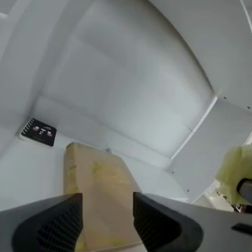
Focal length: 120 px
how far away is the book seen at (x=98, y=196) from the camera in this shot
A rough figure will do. 16 centimeters.
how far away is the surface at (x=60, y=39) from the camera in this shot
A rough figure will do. 21 centimeters.
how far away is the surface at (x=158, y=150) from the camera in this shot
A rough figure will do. 59 centimeters.
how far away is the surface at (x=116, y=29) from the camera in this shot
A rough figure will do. 30 centimeters.
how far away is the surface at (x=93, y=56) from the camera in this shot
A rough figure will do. 31 centimeters.
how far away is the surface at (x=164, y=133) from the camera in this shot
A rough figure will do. 56 centimeters.
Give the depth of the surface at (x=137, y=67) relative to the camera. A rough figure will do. Its depth is about 38 centimeters.
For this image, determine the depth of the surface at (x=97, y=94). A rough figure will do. 36 centimeters from the camera.
